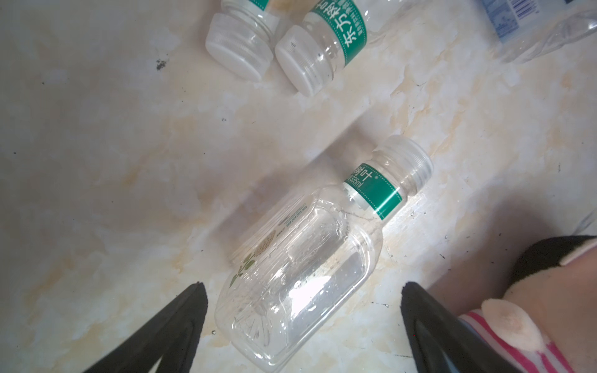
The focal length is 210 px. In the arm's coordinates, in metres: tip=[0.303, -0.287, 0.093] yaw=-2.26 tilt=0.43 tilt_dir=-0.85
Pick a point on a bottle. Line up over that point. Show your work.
Bottle: at (287, 273)
Going straight down, the gripper lands at: (296, 267)
Offset right in the image ≈ -0.005 m
Offset up in the image ≈ -0.003 m
Image right, in the arm's axes = (cos(yaw), sin(yaw)) = (cos(-2.26), sin(-2.26)) = (-0.636, -0.772)
Image up, in the arm's axes = (-sin(yaw), cos(yaw)) = (0.772, -0.636)
Move = offset right · image right + offset up · image up = -0.005 · (-0.636, -0.772) + (-0.003) · (0.772, -0.636) = (0.001, 0.006) m
New position = tip + move = (0.303, -0.287) + (0.001, 0.006) = (0.304, -0.281) m
Length of the move = √(0.001² + 0.006²) = 0.006 m
Lined up already (within 0.02 m)? 0.006 < 0.02, so yes
